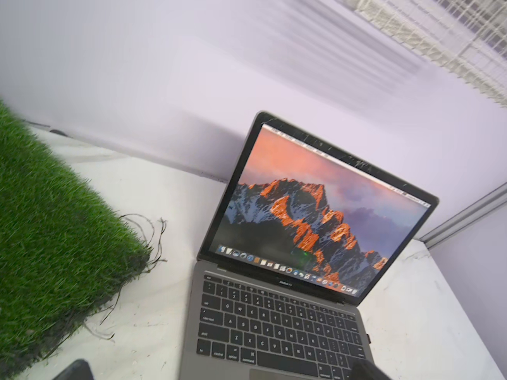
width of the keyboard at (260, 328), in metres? 0.105 metres
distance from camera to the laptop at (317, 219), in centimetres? 37.0 centimetres
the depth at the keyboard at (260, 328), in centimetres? 35.8 centimetres
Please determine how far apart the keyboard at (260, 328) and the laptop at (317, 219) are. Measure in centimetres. 16.2 centimetres
